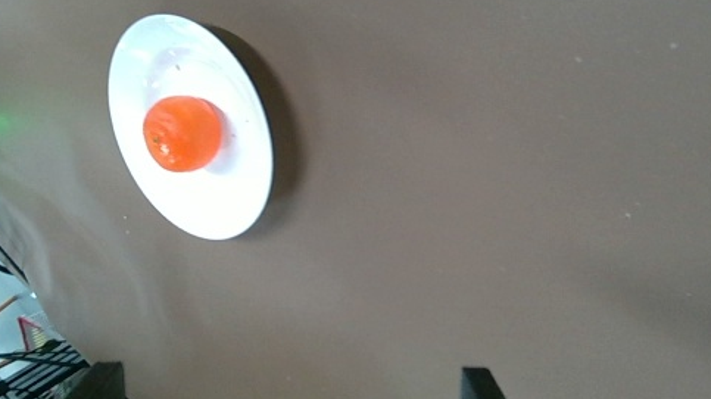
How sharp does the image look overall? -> Slightly soft and grainy
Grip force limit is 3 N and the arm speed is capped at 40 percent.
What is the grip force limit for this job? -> 3 N
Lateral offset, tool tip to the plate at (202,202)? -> Estimate: 12.3 cm to the left.
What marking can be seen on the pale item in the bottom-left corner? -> It has a red triangle outline on it.
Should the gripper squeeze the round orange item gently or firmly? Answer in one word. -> Gently
